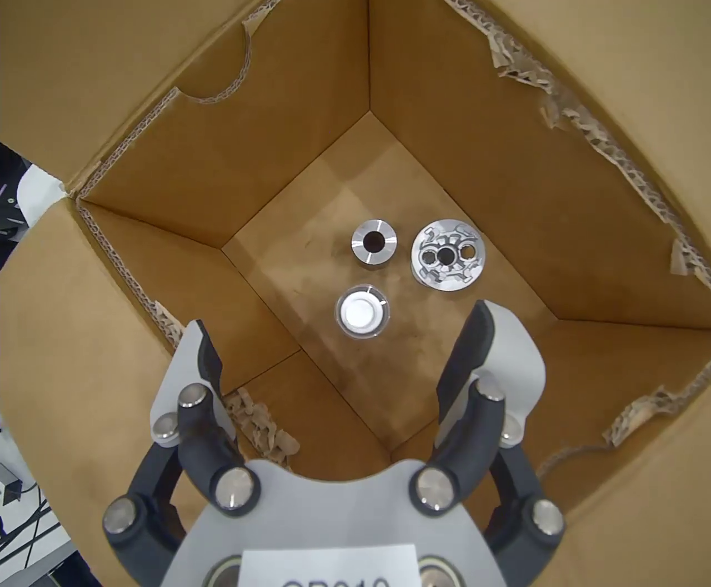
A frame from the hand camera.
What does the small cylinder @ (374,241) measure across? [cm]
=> Around 3.7 cm, I'd say.
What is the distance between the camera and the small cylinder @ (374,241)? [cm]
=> 22.7 cm, roughly.
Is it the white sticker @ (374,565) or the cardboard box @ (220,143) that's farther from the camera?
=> The cardboard box is the more distant one.
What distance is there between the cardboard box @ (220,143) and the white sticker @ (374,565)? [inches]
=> Roughly 9.0 in.
